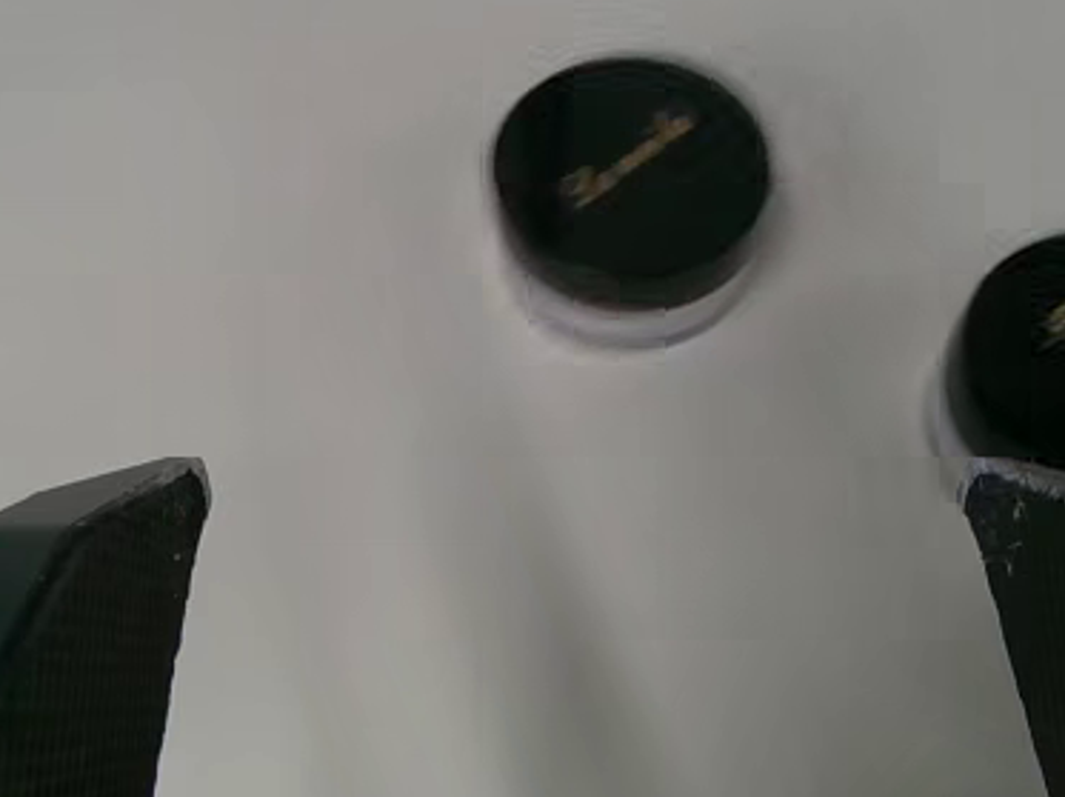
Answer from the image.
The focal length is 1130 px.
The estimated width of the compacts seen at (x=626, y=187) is 4.9cm.
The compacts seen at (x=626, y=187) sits 20.3cm from the camera.
